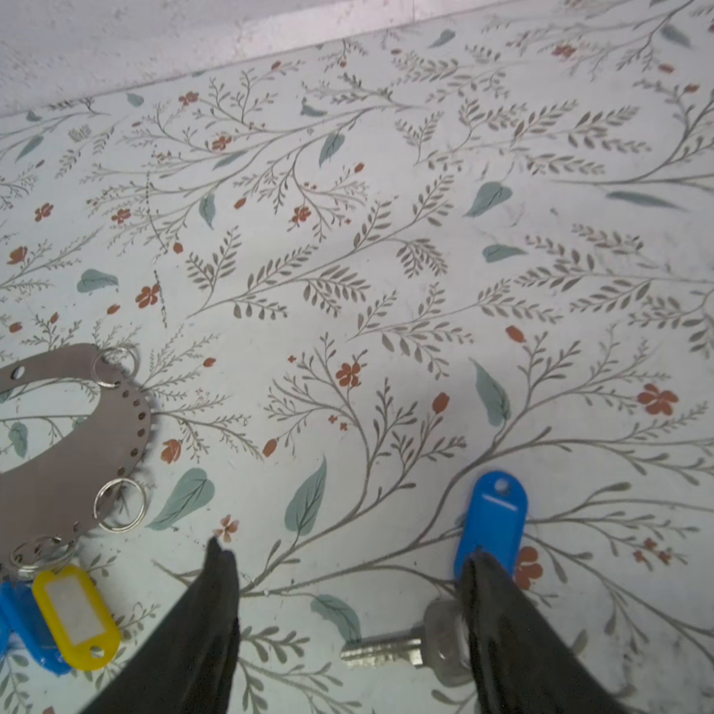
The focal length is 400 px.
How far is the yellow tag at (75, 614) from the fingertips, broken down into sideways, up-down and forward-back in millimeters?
116 mm left, 81 mm down and 41 mm forward
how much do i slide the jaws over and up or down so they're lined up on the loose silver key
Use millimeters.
12 mm right and 77 mm down
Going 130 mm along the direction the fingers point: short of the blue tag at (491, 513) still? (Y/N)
N
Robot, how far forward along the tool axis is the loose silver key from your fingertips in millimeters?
25 mm
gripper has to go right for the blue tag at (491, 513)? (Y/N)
Y
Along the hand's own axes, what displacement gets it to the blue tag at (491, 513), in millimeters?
57 mm right, 42 mm down and 54 mm forward
